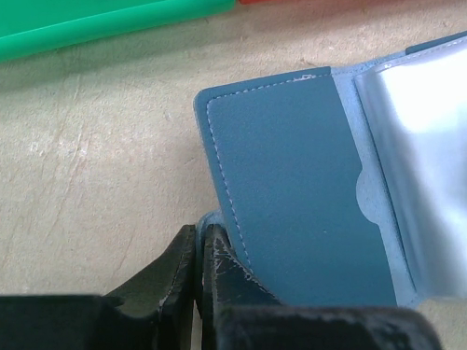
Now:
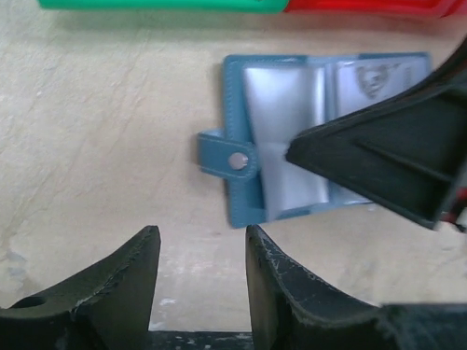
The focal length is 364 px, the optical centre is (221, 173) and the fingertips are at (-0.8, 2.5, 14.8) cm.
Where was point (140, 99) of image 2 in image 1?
[77, 166]
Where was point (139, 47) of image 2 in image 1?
[69, 99]
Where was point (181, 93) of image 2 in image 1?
[131, 149]
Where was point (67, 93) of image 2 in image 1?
out of view
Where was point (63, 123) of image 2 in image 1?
out of view
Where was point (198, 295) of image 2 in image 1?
out of view
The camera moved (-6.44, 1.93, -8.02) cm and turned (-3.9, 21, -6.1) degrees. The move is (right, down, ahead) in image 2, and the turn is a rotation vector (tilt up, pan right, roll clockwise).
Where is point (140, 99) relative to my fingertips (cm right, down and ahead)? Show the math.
Same point in image 1: (77, 166)
Lens distortion: small
With the camera's turn undone = (77, 166) rotated by (3.9, -21, 6.1) degrees = (-111, 108)
Disparity in x = -111 - 140 = -251 px
Pixels from centre = -111 - 221 = -332 px
Depth = (focal length * move right - pixels from centre * move ahead) / disparity = (364 * (-6.44) - (-332) * (-8.02)) / (-251) = (-2344.16 - 2662.64) / (-251) = -5006.8 / (-251) = 19.9 cm
Right of the camera = (x - centre x) * depth / focal length = (140 - 221) * 19.9 / 364 = -4.4 cm
Down from the camera = (y - centre y) * depth / focal length = (99 - 173) * 19.9 / 364 = -4.0 cm
From the fingertips = (right, down, depth) - fingertips = (-4.4, -4.0, 19.9) - (-0.8, 2.5, 14.8) = (-3.6, -6.5, 5.1) cm
Between the fingers? no
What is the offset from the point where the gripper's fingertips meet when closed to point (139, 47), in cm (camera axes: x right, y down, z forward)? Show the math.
Same point in image 1: (69, 99)
Lens distortion: small
With the camera's turn undone = (69, 99) rotated by (3.9, -21, 6.1) degrees = (-118, 19)
Disparity in x = -118 - 139 = -257 px
Pixels from centre = -118 - 221 = -339 px
Depth = (focal length * move right - pixels from centre * move ahead) / disparity = (364 * (-6.44) - (-339) * (-8.02)) / (-257) = (-2344.16 - 2718.78) / (-257) = -5062.94 / (-257) = 19.7 cm
Right of the camera = (x - centre x) * depth / focal length = (139 - 221) * 19.7 / 364 = -4.4 cm
Down from the camera = (y - centre y) * depth / focal length = (47 - 173) * 19.7 / 364 = -6.8 cm
From the fingertips = (right, down, depth) - fingertips = (-4.4, -6.8, 19.7) - (-0.8, 2.5, 14.8) = (-3.6, -9.3, 4.9) cm
Between the fingers? no
